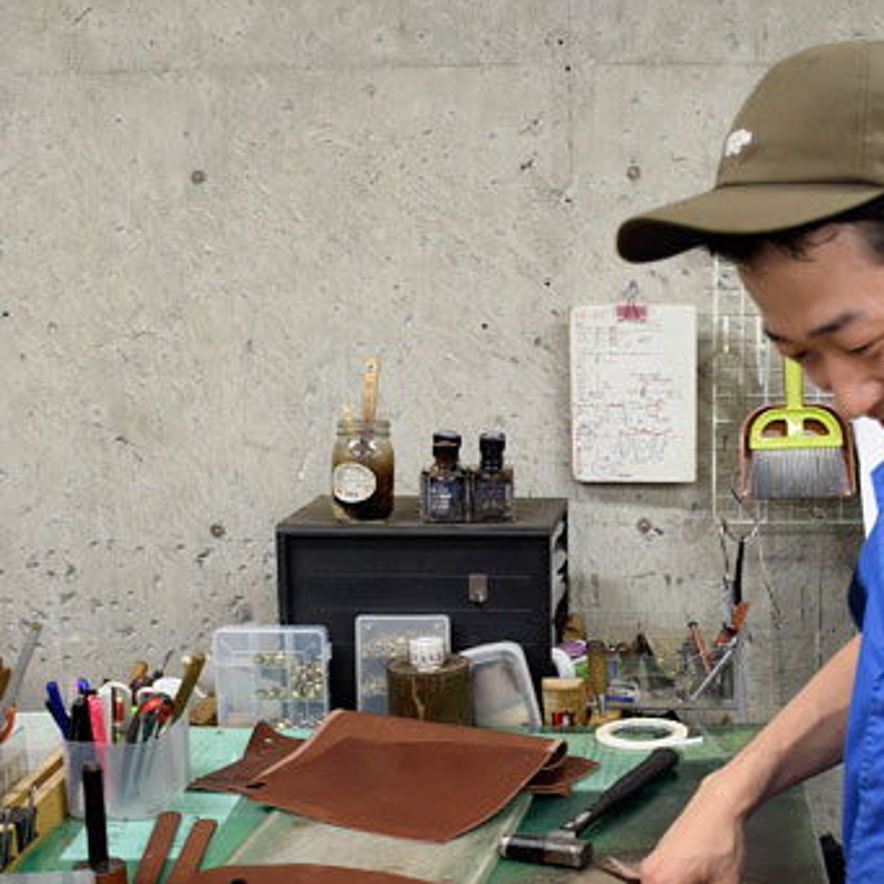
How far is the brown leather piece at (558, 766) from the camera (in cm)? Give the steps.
Edge pixels: (569, 742), (527, 792)
True size: about 9.0 cm
Size in the image = sqrt((569 - 527)^2 + (792 - 742)^2) = 65 px
Focal length: about 1540 px
Depth = focal length * true size / size in the image = 1540 * 9.0 / 65 = 213.2 cm
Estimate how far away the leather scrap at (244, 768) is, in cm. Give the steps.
Edge pixels: (190, 789), (303, 742)
True size: about 17.3 cm
Size in the image = sqrt((303 - 190)^2 + (789 - 742)^2) = 122 px
Depth = focal length * true size / size in the image = 1540 * 17.3 / 122 = 218.4 cm
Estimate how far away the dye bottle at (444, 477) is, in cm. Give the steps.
Edge pixels: (444, 431), (444, 522)
True size: about 15.8 cm
Size in the image = 522 - 431 = 91 px
Depth = focal length * true size / size in the image = 1540 * 15.8 / 91 = 267.4 cm
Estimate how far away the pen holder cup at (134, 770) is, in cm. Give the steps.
Edge pixels: (65, 769), (189, 769)
True size: about 16.3 cm
Size in the image = 189 - 65 = 124 px
Depth = focal length * true size / size in the image = 1540 * 16.3 / 124 = 202.4 cm
